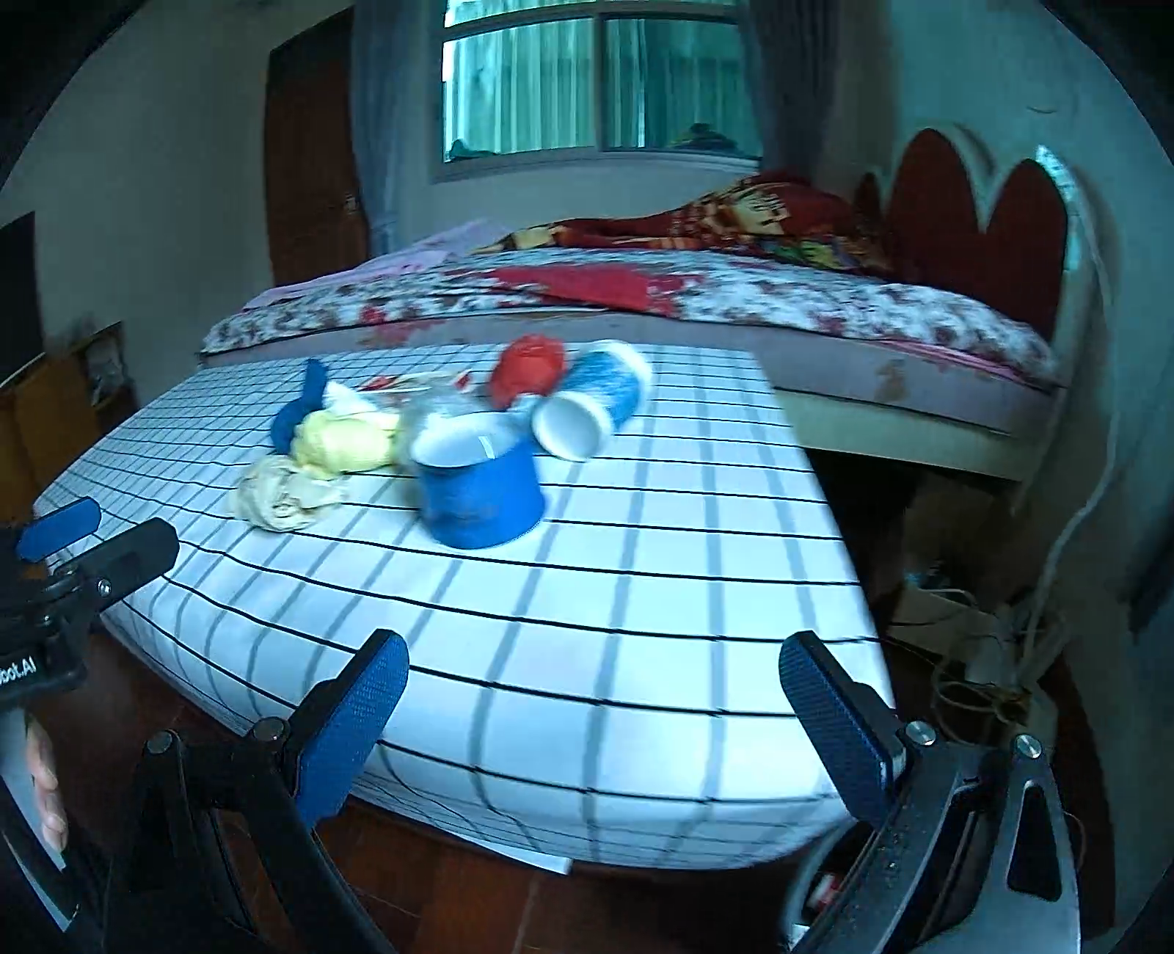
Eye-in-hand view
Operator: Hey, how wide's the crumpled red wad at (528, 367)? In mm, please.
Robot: Approximately 74 millimetres
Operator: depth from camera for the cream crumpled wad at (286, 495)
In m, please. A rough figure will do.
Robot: Approximately 0.25 metres
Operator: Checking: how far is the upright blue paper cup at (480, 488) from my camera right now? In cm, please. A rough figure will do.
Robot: Approximately 23 centimetres
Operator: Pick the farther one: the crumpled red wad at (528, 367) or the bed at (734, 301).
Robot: The bed
